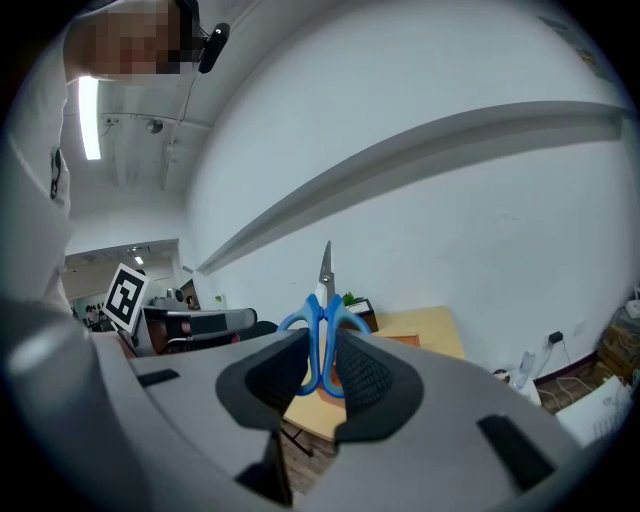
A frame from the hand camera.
**From where this photo was taken, how far away is the scissors at (324, 299)?**
Approximately 0.130 metres.

**Let me know the depth of point (458, 265).**
Somewhere near 0.534 metres.

**Which is further into the scene, point (298, 134) or point (340, 143)?**
Point (298, 134) is the more distant one.

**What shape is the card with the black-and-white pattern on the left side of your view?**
The card is roughly square and looks tilted.

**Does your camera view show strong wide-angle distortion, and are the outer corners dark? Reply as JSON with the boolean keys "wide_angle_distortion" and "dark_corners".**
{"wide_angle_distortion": true, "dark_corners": true}

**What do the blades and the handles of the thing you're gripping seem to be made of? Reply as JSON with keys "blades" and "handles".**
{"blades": "metal", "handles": "plastic"}

**How far away from the viewer does point (276, 342) sit?**
Looks like 0.080 metres.

